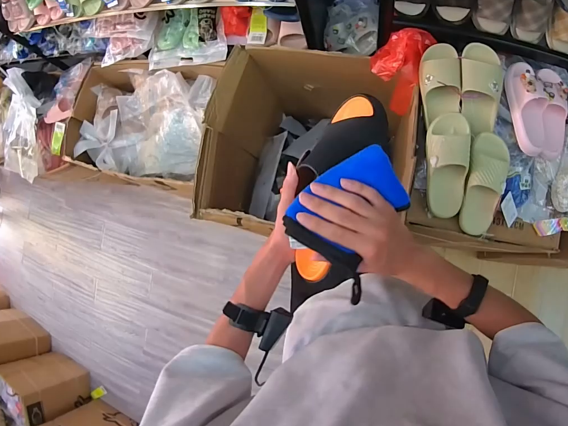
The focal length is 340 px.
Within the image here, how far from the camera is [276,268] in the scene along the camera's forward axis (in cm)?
50.6

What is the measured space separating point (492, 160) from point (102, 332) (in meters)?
2.160

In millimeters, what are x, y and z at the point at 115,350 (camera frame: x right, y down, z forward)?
(-1050, 879, 1837)

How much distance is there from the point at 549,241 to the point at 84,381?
2.454 m

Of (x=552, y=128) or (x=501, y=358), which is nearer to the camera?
(x=501, y=358)

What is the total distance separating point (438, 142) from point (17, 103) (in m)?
1.756

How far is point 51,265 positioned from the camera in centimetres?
197.7

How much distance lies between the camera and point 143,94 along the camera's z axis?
115.6 centimetres

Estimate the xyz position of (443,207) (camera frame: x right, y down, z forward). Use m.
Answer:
(0.366, -0.007, 0.729)

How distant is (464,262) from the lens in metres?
1.464

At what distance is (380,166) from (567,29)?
26.64 inches

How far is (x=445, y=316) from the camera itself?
0.442m

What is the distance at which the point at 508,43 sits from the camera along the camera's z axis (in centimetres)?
63.1

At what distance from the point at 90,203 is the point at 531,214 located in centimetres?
224.3

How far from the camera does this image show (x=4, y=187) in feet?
7.183

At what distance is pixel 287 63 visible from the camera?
36.08 inches

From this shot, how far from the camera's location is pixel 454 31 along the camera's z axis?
26.59 inches

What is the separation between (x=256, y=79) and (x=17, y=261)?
2404mm

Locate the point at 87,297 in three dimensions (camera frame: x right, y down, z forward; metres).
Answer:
(-1.244, 0.565, 1.883)
